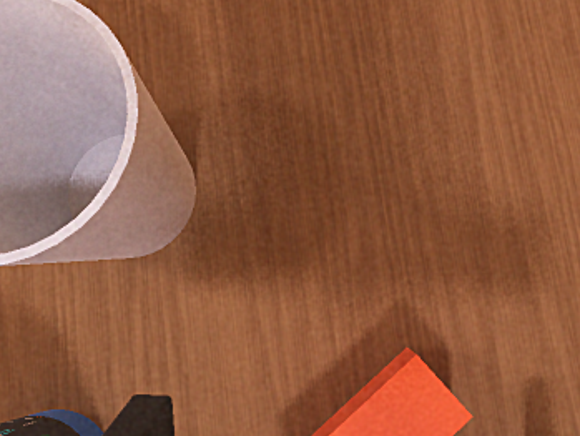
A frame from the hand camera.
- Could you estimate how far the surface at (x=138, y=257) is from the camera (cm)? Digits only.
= 24.0
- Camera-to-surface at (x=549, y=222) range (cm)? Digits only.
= 21.4
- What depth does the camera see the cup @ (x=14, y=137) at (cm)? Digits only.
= 21.7
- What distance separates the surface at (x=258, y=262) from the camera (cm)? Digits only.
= 23.1
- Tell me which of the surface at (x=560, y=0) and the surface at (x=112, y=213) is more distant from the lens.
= surface at (x=560, y=0)
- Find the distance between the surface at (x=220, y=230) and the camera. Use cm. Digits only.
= 23.7
